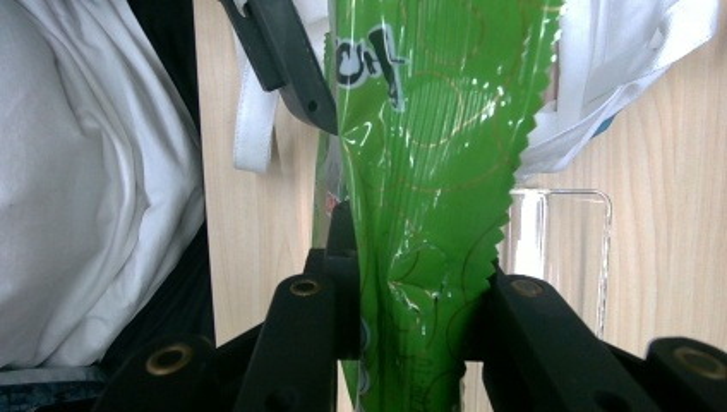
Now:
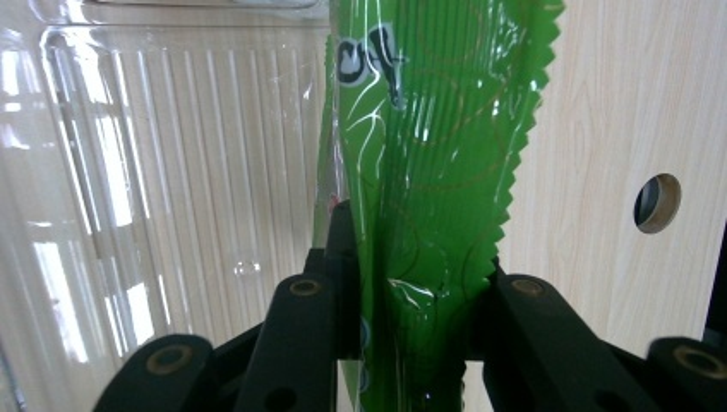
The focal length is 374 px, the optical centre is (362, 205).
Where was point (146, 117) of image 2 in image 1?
hidden
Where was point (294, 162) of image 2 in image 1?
hidden
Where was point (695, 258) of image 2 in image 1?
out of view
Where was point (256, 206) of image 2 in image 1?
hidden
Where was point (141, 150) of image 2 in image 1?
hidden
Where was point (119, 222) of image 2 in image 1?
hidden
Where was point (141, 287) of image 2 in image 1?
hidden
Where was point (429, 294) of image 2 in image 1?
moved
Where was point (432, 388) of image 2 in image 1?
moved
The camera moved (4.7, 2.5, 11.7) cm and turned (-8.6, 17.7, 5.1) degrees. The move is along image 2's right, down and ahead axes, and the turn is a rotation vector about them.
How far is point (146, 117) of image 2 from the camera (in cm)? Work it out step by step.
In image 1: hidden, so can't triangulate
Depth by eye ≈ 18.4 cm
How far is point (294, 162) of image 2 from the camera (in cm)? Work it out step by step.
In image 1: hidden, so can't triangulate
Depth by eye ≈ 20.9 cm
